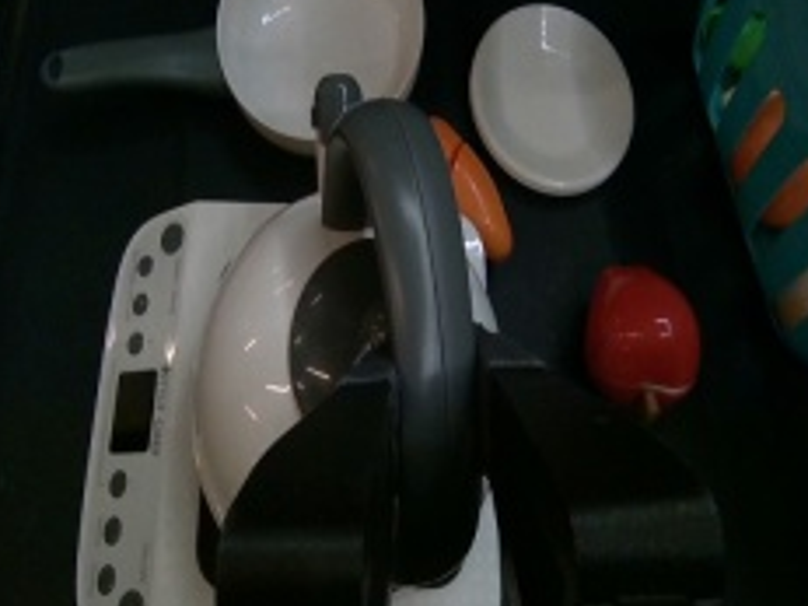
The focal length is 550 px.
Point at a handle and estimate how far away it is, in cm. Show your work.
Position in the image: (190, 61)
Edges: (47, 61), (218, 61)
Size in pixels = 218 - 47 = 171 px
Actual size: about 8.7 cm
Depth = focal length * actual size / size in pixels = 550 * 8.7 / 171 = 28.0 cm
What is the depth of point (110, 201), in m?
0.298
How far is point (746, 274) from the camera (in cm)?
30.3
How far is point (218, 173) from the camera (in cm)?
30.6
